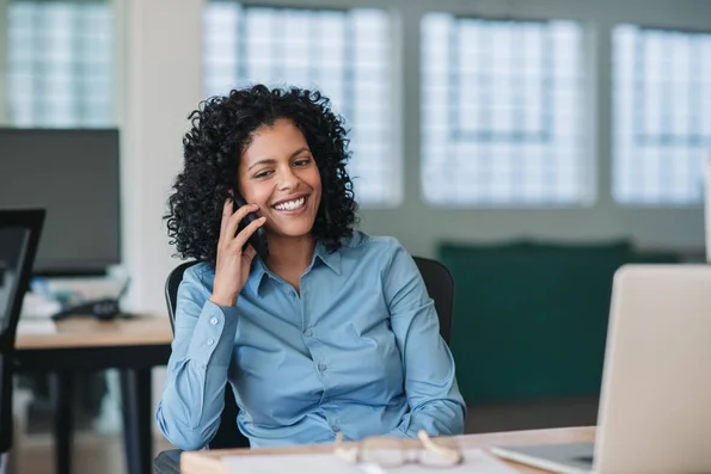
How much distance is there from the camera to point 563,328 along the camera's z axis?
22.2 feet

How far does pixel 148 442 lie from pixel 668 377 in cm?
230

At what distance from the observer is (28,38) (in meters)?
6.08

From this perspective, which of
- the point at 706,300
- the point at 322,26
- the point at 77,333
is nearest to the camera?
the point at 706,300

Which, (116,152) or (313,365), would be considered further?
(116,152)

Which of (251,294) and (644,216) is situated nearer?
(251,294)

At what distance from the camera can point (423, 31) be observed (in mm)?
7628

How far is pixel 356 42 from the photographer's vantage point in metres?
7.61

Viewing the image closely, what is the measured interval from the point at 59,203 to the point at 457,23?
5084 millimetres

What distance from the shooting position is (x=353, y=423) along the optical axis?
1837mm

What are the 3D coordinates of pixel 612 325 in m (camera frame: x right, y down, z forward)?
(0.26, 0.09, 1.07)

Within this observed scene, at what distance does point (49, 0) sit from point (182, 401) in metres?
4.91

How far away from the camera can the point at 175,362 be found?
1782 millimetres

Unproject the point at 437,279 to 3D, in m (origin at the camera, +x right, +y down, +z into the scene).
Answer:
(0.16, 0.09, 2.07)

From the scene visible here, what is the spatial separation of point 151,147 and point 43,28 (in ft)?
7.86

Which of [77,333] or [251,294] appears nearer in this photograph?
[251,294]

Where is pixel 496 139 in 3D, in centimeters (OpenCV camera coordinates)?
(108, -75, 802)

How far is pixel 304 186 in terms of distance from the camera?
1.88 m

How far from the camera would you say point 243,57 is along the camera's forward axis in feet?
24.4

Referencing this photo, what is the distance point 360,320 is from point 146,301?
243 centimetres

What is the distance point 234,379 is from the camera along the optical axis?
6.04 ft

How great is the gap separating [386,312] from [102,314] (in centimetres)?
150

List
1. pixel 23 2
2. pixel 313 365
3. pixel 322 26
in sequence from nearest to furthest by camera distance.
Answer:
pixel 313 365 < pixel 23 2 < pixel 322 26
